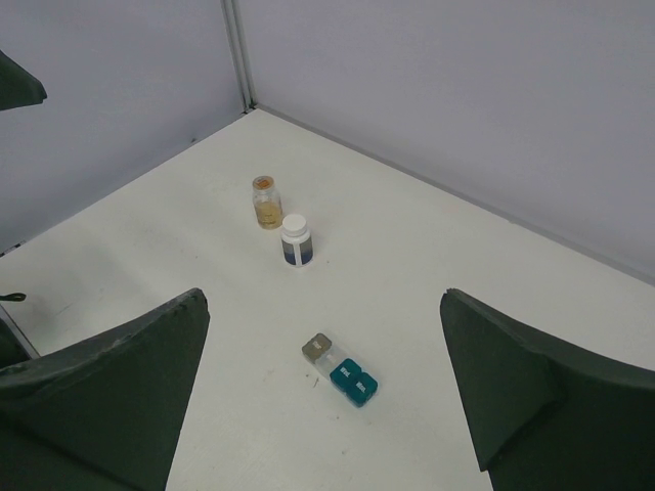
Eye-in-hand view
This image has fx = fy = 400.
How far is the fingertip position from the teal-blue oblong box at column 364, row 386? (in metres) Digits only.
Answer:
0.411
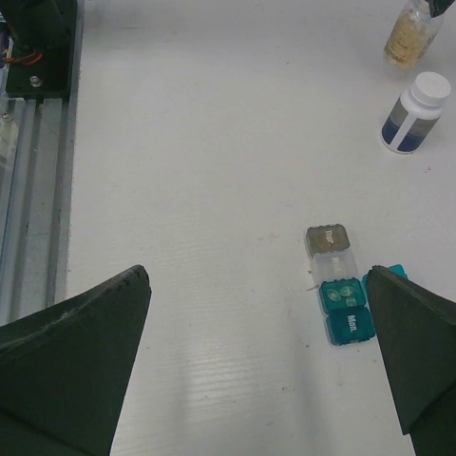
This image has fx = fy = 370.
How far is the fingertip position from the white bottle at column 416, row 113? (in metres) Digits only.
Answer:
0.332
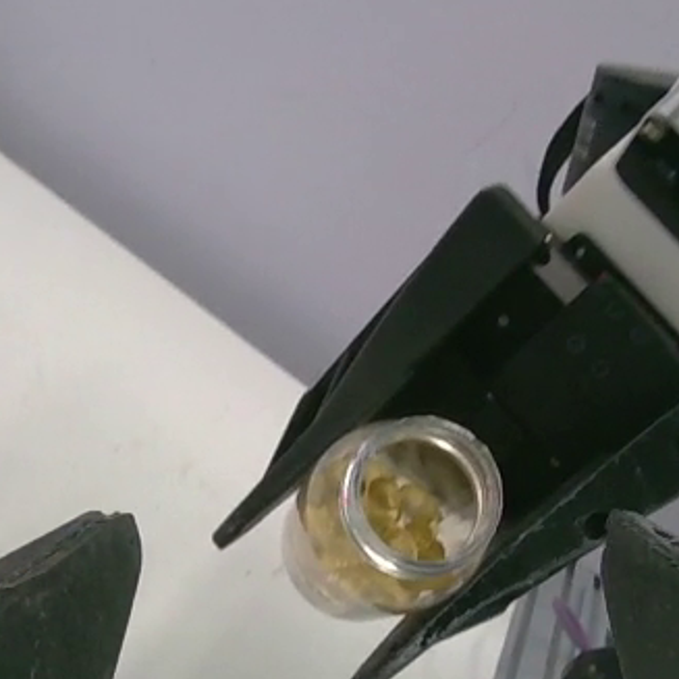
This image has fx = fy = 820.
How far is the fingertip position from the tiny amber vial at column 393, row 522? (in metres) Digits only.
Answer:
0.043
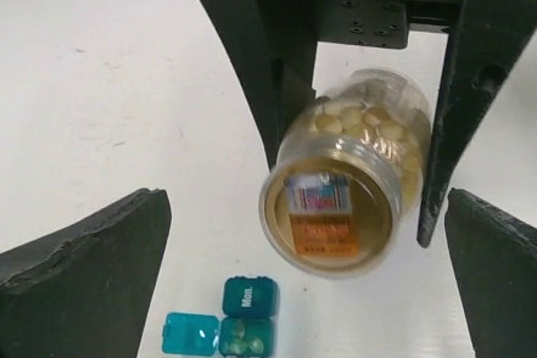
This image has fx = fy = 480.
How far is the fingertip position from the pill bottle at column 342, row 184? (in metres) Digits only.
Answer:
0.025
